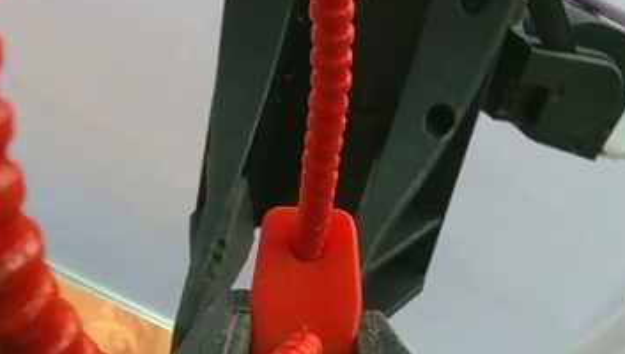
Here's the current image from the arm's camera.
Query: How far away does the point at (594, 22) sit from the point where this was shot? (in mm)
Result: 316
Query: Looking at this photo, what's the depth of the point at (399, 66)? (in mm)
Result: 223
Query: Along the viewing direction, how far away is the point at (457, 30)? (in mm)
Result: 206
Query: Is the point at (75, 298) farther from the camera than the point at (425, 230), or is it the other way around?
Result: point at (75, 298)
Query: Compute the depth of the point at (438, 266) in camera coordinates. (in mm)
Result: 816
